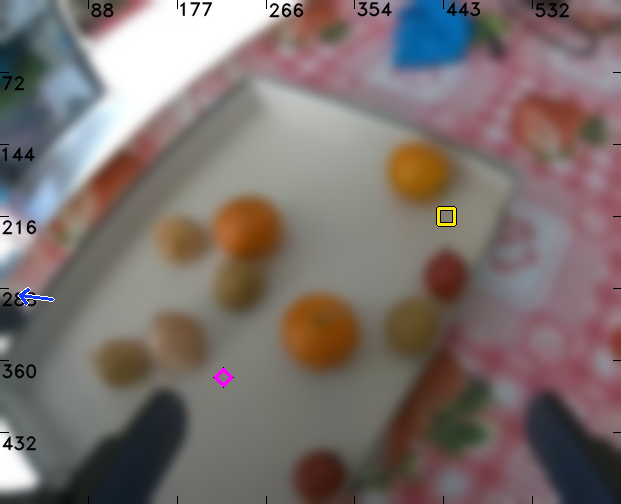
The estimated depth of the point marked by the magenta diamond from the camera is 204 mm.
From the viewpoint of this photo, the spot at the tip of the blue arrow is 242 mm away.
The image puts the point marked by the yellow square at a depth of 231 mm.
